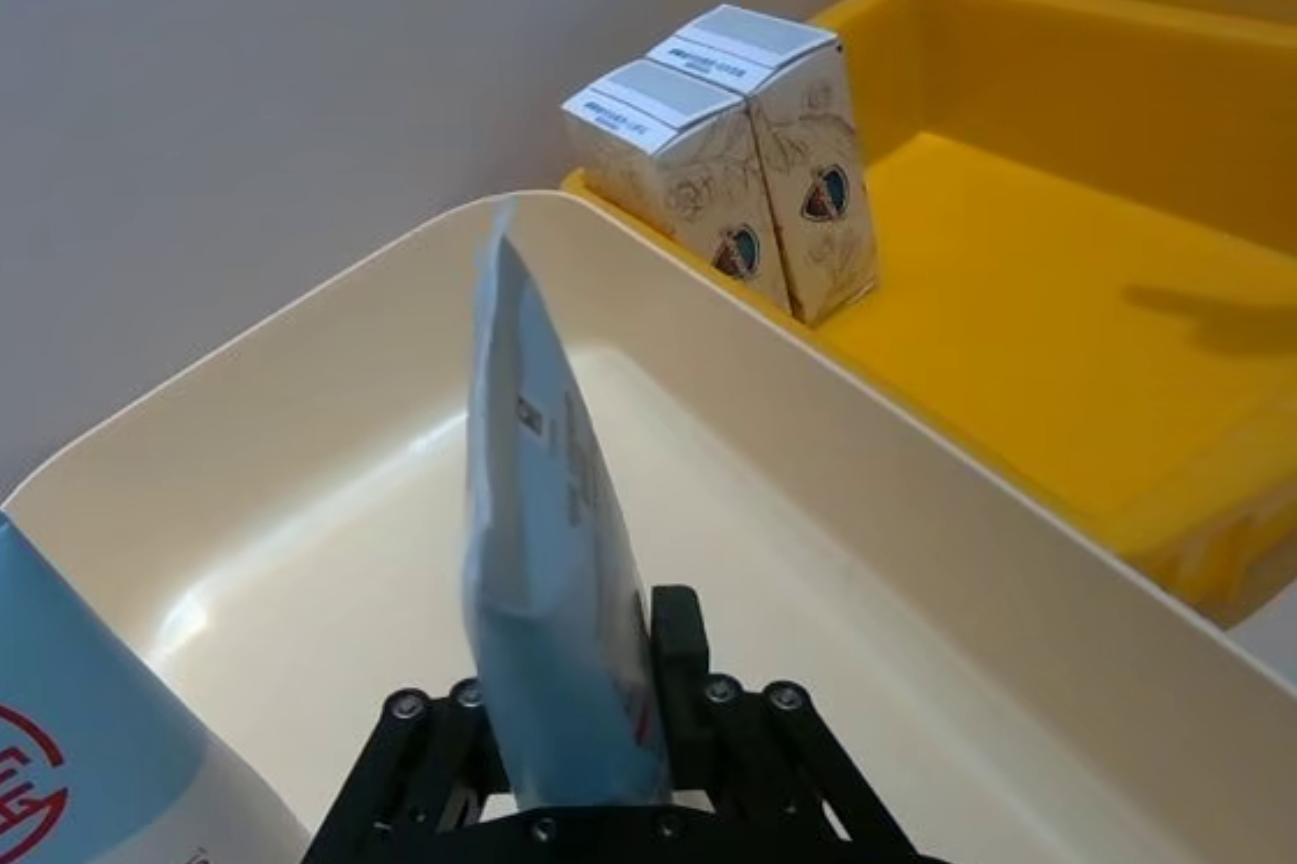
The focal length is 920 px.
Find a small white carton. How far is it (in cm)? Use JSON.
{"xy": [665, 142], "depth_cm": 27.4}
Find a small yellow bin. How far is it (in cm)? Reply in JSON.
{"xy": [1082, 154], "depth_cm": 33.5}
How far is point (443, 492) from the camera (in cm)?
35.9
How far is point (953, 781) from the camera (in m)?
0.223
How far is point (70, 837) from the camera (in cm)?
15.4
